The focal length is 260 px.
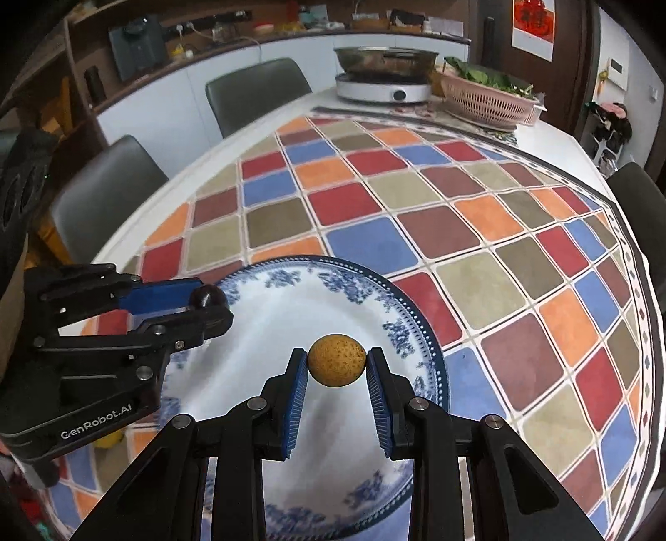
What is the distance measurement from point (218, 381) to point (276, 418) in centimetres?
12.7

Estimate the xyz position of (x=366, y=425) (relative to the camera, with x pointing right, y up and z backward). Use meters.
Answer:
(0.019, -0.088, -0.146)

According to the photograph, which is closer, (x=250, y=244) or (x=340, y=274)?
(x=340, y=274)

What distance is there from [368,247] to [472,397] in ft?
0.509

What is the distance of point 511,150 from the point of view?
352 mm

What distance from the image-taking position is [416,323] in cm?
17.2

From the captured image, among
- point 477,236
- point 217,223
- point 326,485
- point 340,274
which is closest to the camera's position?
point 326,485

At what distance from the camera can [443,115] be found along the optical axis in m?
0.444

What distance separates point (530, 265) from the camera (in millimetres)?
206

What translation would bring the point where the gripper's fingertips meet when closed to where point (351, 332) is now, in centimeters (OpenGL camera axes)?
(1.0, 0.4, -5.3)

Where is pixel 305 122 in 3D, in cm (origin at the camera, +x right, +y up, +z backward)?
(-6.3, 33.0, -43.9)

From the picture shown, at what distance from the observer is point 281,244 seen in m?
0.244

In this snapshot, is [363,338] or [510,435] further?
[363,338]

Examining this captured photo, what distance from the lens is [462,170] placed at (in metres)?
0.302

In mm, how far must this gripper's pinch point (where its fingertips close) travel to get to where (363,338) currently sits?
53

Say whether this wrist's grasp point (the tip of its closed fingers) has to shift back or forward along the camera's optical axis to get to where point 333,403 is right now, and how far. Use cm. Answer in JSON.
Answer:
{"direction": "forward", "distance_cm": 2.7}

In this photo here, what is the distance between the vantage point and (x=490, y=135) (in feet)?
1.280

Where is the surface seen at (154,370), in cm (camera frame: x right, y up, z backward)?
(-6.8, -3.1, -7.4)

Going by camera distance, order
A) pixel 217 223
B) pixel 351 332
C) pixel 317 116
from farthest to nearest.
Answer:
pixel 317 116 > pixel 217 223 > pixel 351 332

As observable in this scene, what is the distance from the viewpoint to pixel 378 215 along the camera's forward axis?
0.840ft

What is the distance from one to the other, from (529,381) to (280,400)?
185 mm

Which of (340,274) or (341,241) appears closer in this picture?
(340,274)

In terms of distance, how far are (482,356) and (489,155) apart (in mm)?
353

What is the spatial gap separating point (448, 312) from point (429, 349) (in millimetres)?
45

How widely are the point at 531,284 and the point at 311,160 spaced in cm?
31.9

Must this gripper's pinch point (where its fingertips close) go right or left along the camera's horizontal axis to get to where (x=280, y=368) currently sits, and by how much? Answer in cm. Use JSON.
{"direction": "left", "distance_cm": 4.1}

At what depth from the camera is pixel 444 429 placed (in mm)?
57
